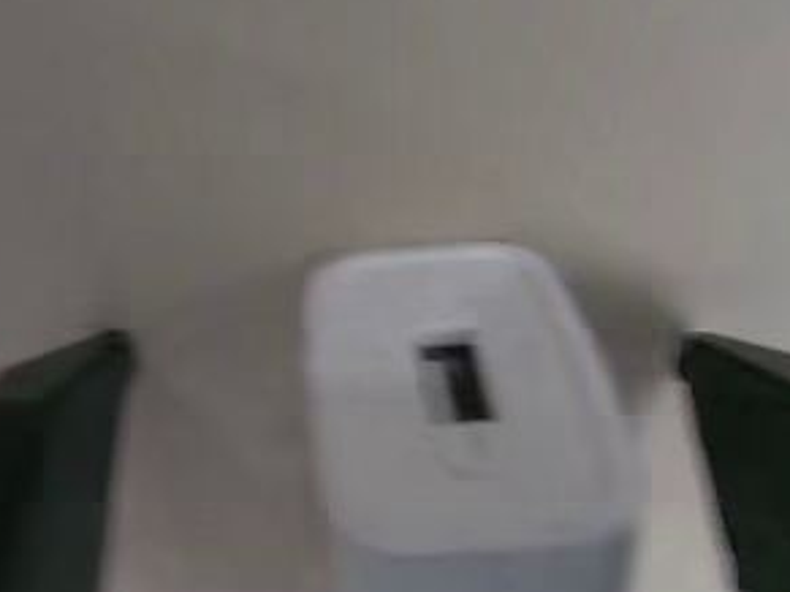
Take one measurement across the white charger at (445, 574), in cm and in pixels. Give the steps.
True size ≈ 2.3 cm
Edge pixels: (334, 585), (631, 557)
Size in the image = sqrt((631 - 334)^2 + (585 - 557)^2) = 298 px
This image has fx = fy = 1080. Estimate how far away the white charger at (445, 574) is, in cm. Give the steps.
Depth = focal length * true size / size in the image = 1080 * 2.3 / 298 = 8.3 cm
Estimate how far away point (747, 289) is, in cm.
10.0
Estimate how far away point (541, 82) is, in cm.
8.7
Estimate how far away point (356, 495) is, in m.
0.08
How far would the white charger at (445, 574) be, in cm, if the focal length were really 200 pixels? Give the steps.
Depth = focal length * true size / size in the image = 200 * 2.3 / 298 = 1.5 cm
